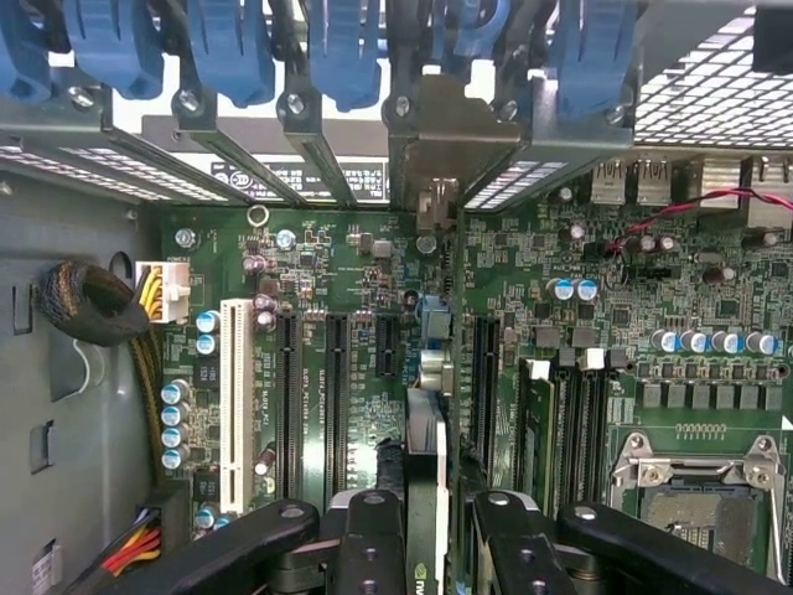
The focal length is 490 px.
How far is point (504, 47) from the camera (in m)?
0.089
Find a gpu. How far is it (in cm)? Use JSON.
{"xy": [428, 434], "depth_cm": 13.6}
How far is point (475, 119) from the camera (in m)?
0.095
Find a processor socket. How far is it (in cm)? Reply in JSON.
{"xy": [694, 490], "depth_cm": 20.8}
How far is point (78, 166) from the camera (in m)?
0.125
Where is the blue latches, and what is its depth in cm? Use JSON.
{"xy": [348, 51], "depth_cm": 8.0}
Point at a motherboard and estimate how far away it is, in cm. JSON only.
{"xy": [731, 311], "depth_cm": 20.4}
